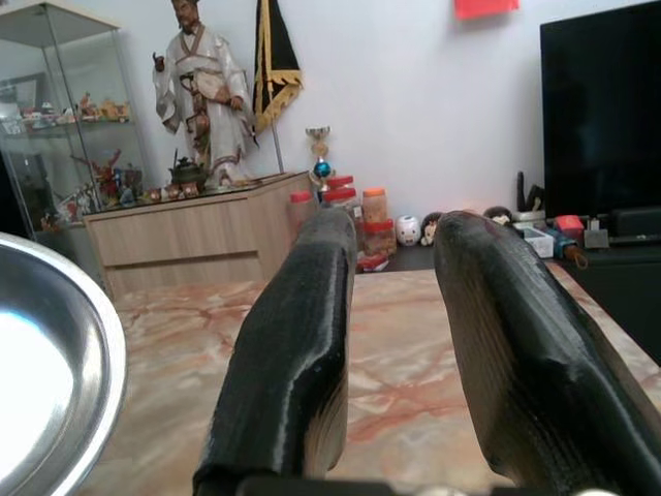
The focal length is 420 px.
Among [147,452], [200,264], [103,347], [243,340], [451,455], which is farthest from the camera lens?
[200,264]

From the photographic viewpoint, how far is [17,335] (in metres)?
0.252

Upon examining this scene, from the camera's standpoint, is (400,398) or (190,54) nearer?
(400,398)

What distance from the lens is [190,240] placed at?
1.200 metres

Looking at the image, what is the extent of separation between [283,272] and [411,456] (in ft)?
1.038

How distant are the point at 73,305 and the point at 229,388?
9.30 inches

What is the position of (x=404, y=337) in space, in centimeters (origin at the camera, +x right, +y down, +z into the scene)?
(9.5, 12.4, 52.8)

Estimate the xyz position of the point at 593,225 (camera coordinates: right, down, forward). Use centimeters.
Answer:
(79.2, -3.9, 124.5)

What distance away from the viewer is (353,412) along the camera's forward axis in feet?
1.293

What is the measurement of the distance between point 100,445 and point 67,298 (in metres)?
0.094

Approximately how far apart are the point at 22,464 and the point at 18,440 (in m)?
0.013

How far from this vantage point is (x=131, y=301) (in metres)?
0.877

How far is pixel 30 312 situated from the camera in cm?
25.6

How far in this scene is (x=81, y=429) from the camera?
0.705 feet

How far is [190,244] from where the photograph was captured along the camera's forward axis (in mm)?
1204

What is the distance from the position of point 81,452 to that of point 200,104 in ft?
4.469

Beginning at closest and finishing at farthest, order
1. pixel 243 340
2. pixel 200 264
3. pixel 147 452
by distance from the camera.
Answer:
pixel 243 340 → pixel 147 452 → pixel 200 264

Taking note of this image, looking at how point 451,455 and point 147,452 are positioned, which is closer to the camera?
point 451,455

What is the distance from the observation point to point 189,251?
3.971 ft

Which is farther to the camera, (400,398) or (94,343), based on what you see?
(400,398)

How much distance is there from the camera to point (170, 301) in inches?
32.95

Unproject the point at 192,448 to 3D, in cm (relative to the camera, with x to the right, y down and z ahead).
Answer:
(-12.5, 19.2, 37.8)

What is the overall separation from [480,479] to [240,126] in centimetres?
137.9
